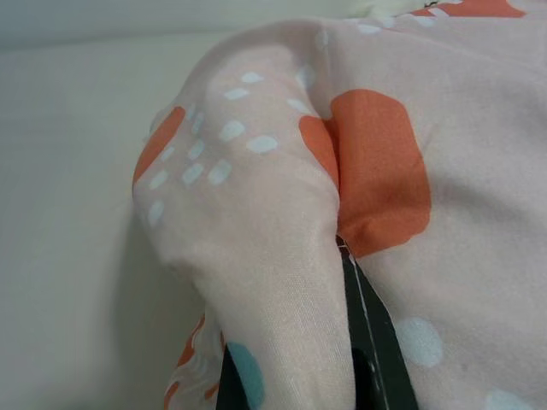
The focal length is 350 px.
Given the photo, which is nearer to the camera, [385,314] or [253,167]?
[385,314]

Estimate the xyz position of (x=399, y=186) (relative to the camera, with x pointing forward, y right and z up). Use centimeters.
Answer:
(10.1, 3.5, 0.5)

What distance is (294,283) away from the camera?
0.071m

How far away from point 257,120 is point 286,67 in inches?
1.43

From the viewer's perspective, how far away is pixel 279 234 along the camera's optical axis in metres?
0.079

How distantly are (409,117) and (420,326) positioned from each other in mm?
63

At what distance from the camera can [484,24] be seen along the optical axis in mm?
137

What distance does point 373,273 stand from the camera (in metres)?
0.093

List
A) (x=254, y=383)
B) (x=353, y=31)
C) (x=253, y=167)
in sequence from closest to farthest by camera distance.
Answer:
1. (x=254, y=383)
2. (x=253, y=167)
3. (x=353, y=31)

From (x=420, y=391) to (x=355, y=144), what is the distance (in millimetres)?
69

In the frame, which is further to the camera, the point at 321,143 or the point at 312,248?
the point at 321,143

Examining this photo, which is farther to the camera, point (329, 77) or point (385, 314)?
point (329, 77)

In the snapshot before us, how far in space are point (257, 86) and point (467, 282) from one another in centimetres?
9.3

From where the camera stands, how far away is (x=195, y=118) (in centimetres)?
13.3

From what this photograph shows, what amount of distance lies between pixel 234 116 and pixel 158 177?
0.035 m

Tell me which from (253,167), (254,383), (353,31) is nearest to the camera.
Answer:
(254,383)

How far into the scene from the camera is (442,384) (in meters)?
0.074

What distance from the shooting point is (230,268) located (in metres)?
0.078

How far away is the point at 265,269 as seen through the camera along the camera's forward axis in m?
0.074

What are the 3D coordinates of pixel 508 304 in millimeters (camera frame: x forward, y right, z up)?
(80, 53, -23)

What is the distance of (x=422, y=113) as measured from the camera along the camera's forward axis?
0.359 ft

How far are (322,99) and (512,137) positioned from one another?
6.1 cm

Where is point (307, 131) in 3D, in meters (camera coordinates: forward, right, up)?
(0.114, 0.010, 0.023)
